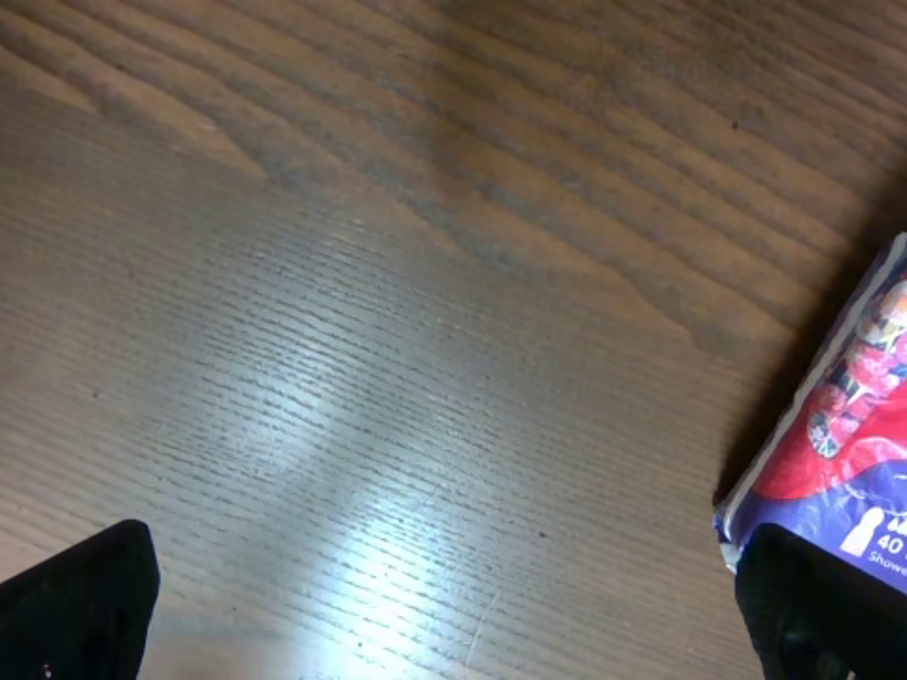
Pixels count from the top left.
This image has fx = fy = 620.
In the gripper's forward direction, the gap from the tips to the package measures 69 mm.
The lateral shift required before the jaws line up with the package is 130 mm right.
